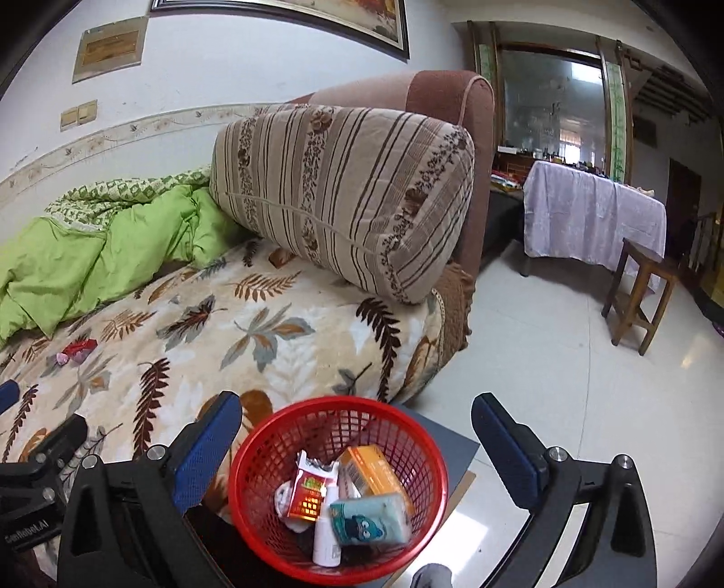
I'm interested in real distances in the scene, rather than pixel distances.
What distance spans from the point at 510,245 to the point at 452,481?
2244mm

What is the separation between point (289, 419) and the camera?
0.294m

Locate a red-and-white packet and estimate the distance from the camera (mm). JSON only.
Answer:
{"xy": [310, 495], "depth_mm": 263}

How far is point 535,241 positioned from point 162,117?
6.786 feet

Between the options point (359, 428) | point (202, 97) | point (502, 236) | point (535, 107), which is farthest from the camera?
point (535, 107)

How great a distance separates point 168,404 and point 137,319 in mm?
320

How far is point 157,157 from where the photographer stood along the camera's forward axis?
77.1 cm

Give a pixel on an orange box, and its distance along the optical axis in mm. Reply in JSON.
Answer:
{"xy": [372, 470], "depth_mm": 273}

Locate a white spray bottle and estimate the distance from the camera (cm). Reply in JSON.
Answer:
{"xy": [325, 541], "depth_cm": 21.4}

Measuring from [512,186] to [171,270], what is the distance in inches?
97.87

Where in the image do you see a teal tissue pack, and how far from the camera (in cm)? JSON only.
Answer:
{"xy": [368, 519], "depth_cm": 20.7}

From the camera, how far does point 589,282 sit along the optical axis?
4.985ft

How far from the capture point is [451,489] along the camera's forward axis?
1.163ft

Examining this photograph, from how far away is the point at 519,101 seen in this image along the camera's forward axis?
7.167 ft

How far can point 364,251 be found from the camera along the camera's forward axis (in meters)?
0.447

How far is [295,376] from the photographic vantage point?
0.358 m

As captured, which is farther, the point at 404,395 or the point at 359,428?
the point at 404,395

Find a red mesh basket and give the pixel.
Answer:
(254, 457)

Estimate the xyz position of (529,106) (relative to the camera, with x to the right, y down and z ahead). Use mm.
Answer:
(2061, -2457, 2149)

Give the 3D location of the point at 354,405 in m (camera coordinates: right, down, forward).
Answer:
(-0.003, 0.107, 0.306)

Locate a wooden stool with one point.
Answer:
(642, 295)

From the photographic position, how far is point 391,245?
40.6 centimetres

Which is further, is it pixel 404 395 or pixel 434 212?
pixel 404 395
